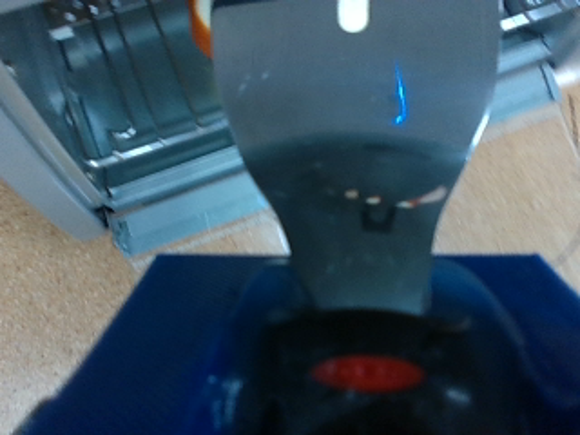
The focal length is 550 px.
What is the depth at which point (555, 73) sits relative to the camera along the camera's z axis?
1.171 ft

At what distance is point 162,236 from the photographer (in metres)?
0.313

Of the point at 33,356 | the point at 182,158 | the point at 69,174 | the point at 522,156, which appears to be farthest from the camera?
the point at 522,156

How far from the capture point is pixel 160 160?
0.301m

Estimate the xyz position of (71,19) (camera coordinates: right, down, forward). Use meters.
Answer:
(-0.127, -0.110, 0.311)

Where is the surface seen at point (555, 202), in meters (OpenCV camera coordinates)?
(0.188, -0.011, 0.409)

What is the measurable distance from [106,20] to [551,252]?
0.331 meters

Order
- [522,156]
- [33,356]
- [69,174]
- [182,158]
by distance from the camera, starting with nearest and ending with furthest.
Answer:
1. [69,174]
2. [182,158]
3. [33,356]
4. [522,156]

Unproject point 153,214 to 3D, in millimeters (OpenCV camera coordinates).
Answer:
(-82, -1, 310)

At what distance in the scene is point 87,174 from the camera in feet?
0.857

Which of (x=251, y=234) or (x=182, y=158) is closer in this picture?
(x=182, y=158)

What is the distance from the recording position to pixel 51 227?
14.81 inches

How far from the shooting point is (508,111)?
1.154 ft

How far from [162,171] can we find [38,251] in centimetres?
13.0

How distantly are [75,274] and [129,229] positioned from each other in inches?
3.47

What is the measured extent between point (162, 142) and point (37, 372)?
0.192 meters

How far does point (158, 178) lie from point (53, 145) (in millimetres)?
80

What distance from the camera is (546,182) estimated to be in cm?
41.2

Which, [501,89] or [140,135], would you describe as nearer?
[140,135]

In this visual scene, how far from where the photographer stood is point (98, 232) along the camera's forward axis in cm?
30.3

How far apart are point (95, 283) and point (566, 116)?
14.36 inches

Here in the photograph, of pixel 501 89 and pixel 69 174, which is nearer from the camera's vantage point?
pixel 69 174

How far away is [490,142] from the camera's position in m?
0.415
